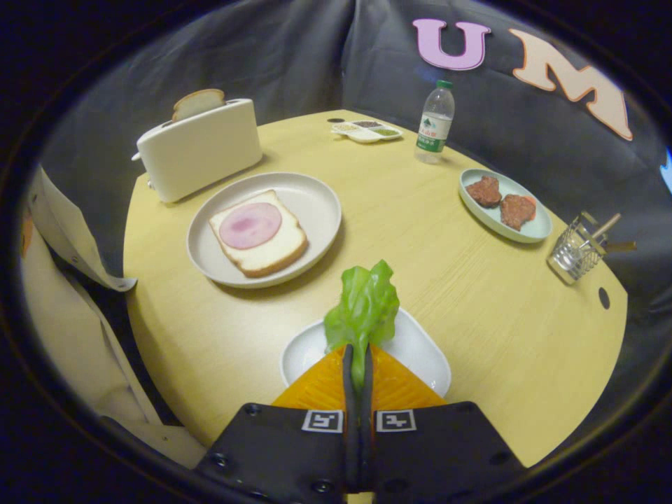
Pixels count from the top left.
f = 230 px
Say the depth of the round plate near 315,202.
Roughly 324 millimeters.
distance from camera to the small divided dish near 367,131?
Somewhere near 512 millimeters.
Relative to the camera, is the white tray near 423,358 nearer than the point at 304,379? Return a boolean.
false
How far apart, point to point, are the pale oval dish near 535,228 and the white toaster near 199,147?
About 612 millimeters, straight-line.
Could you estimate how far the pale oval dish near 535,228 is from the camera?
It's roughly 296 millimeters from the lens.
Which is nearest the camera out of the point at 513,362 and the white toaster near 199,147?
The point at 513,362 is nearer the lens.
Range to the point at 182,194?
It's 344 millimeters away.
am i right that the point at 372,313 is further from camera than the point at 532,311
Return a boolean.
false
